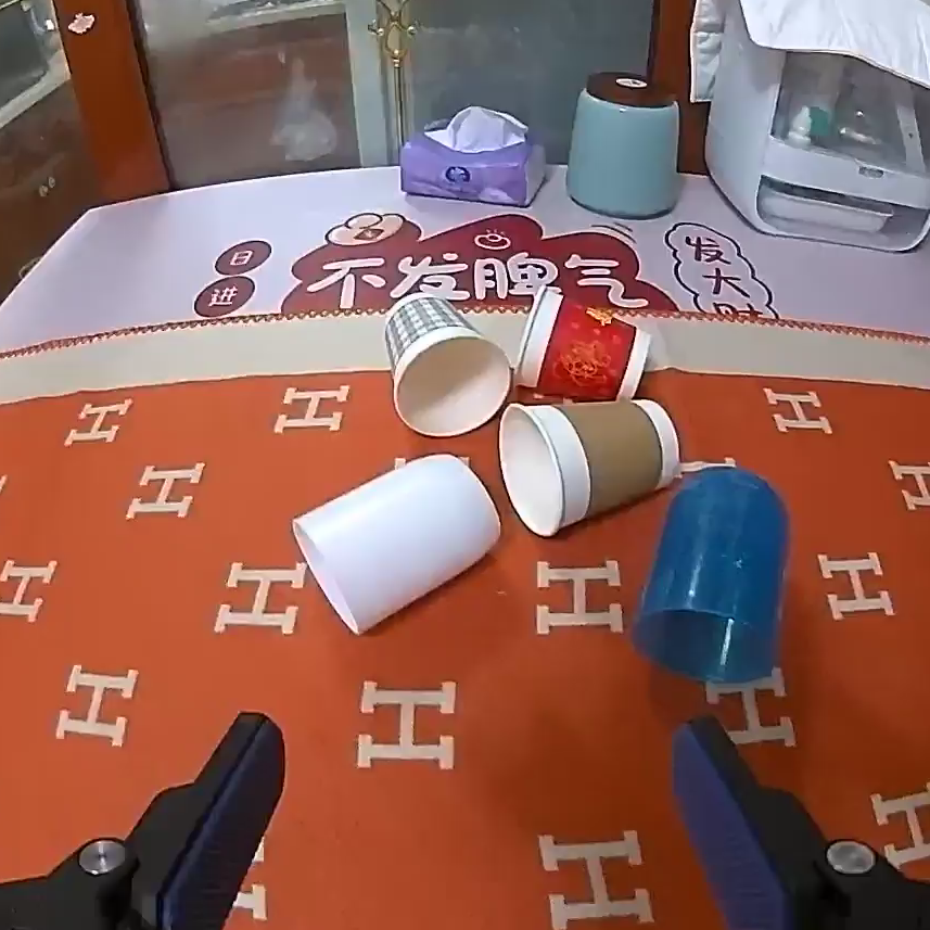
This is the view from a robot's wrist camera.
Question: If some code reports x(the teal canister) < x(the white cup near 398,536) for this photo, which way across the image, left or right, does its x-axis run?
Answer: left

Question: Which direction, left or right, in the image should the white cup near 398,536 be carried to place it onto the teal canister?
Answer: right

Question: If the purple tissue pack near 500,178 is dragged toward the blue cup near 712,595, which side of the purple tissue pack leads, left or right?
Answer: right

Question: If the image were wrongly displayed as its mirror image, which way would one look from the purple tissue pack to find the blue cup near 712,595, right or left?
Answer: left

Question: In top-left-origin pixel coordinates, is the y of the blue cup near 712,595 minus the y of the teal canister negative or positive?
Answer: positive

